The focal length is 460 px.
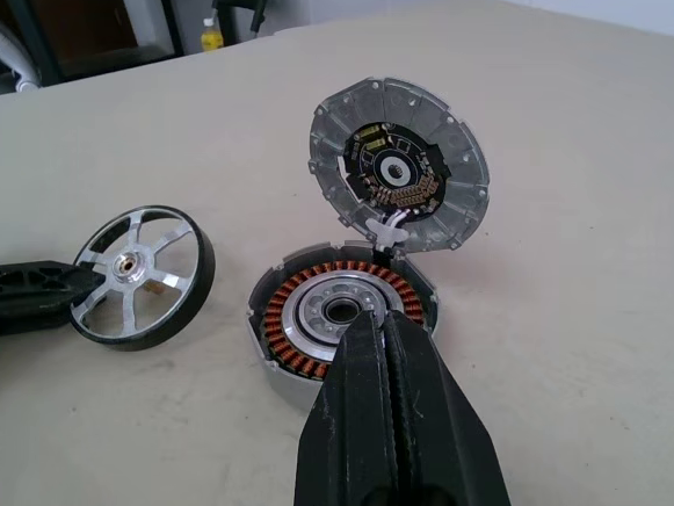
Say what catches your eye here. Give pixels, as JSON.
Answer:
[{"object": "housing", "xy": [342, 317]}]

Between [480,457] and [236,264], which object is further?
[236,264]

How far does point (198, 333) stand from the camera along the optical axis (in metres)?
0.249

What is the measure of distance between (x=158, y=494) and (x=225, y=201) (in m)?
0.218

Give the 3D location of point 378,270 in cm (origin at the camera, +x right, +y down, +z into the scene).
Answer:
(2.2, 0.9, 24.5)

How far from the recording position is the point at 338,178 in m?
0.239

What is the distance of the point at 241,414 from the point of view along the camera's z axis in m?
0.209

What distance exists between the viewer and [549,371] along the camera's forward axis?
216 mm

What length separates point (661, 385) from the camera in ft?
0.678

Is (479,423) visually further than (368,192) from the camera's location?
No

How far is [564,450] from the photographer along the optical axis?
18.7cm

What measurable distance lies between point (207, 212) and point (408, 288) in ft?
0.585

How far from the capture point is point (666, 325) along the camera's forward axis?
232mm

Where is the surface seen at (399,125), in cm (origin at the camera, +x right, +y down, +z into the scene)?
(2.8, -5.7, 20.5)

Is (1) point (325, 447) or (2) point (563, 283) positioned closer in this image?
(1) point (325, 447)

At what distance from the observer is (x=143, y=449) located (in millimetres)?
198

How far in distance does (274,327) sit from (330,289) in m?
0.035

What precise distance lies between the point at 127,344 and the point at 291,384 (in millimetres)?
98
